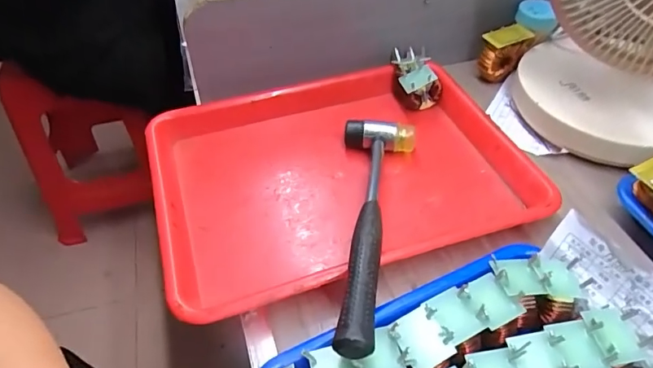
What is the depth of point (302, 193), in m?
0.429
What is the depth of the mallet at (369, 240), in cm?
36.9
